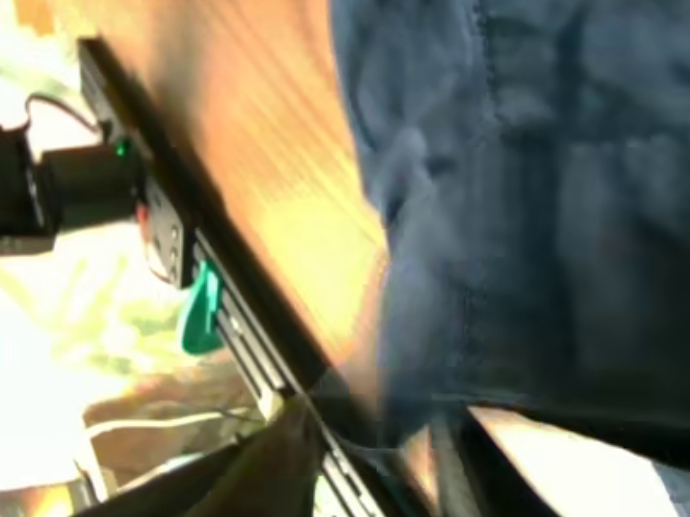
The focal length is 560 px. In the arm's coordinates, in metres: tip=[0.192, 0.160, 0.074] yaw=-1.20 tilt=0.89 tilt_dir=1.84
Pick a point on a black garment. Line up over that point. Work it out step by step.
Black garment: at (634, 91)
Going straight down, the gripper lands at: (623, 299)
Error right in the picture ≈ -0.009 m
Error up in the picture ≈ 0.052 m
Picture right, in the arm's axes = (cos(yaw), sin(yaw)) = (cos(-1.20), sin(-1.20)) = (0.362, -0.932)
Picture up, in the arm's axes = (-sin(yaw), cos(yaw)) = (0.932, 0.362)
Move = error right × picture right + error up × picture up = -0.009 × (0.362, -0.932) + 0.052 × (0.932, 0.362) = (0.045, 0.027) m
Target = tip + move = (0.192, 0.160) + (0.045, 0.027) = (0.237, 0.187) m
Distance to move = √(0.045² + 0.027²) = 0.052 m
Lined up before the move (within 0.02 m)? 0.052 ≥ 0.02, so no
